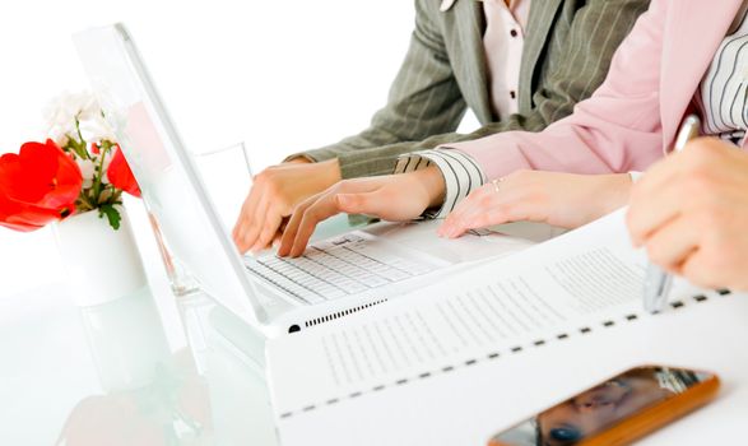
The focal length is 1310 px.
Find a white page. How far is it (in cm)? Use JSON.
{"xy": [465, 319], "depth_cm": 93.8}
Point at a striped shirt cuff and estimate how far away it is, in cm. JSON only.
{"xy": [450, 171], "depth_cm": 133.1}
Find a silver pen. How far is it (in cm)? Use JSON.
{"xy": [656, 273], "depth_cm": 88.0}
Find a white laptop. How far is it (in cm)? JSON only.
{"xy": [204, 231], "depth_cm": 104.0}
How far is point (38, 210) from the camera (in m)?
1.307
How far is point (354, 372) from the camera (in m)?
0.887
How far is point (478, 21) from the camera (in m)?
1.714
